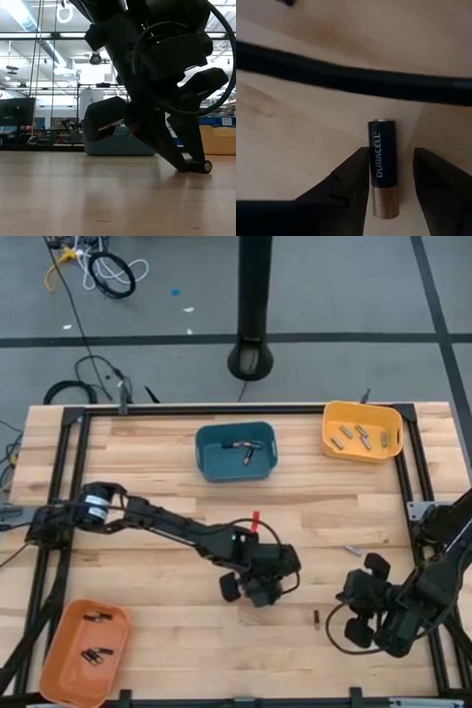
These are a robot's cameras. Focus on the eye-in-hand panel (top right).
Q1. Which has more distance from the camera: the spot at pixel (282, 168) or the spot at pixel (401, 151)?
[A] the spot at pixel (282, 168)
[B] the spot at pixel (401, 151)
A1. A

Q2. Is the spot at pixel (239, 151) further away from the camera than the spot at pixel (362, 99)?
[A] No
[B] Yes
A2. B

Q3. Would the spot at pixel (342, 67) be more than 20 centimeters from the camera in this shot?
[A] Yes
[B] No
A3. B

